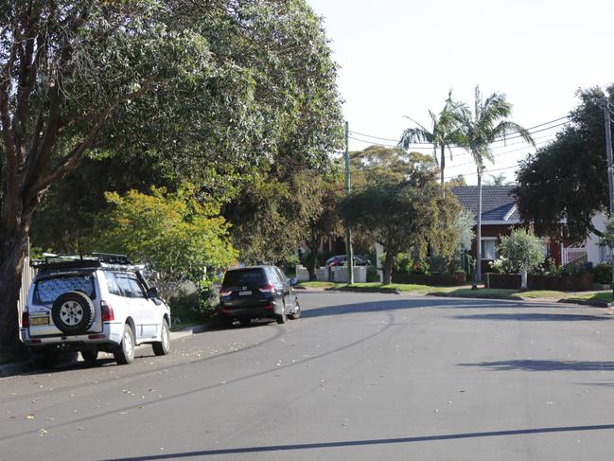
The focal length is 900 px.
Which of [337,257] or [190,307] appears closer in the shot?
[190,307]

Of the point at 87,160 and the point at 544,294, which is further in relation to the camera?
the point at 544,294

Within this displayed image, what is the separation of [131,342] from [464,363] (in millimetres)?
6308

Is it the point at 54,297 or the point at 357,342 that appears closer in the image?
the point at 54,297

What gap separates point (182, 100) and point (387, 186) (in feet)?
113

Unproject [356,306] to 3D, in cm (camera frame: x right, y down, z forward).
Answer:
(189, 290, 3453)

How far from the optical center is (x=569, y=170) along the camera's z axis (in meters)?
43.4

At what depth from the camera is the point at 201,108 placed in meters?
16.4

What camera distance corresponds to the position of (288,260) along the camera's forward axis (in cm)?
7219

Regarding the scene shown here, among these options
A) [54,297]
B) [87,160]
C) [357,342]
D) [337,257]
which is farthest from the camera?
[337,257]

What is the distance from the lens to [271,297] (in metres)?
26.2

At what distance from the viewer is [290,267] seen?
7588 centimetres

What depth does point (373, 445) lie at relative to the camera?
8469mm

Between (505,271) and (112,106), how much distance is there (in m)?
34.2

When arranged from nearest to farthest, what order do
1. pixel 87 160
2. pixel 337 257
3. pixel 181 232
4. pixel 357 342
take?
pixel 357 342 < pixel 181 232 < pixel 87 160 < pixel 337 257

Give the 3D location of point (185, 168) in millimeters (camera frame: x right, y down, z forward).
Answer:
(-2838, -1463, 21094)

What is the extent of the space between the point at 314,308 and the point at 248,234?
405 cm

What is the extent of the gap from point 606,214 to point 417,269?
17.4 metres

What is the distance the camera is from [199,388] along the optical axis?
1281cm

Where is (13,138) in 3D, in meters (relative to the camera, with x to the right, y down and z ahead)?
(-5.88, -1.84, 18.03)

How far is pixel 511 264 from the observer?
44938 millimetres

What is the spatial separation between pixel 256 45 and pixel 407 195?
31344 mm

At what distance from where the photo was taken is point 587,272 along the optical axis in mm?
46375
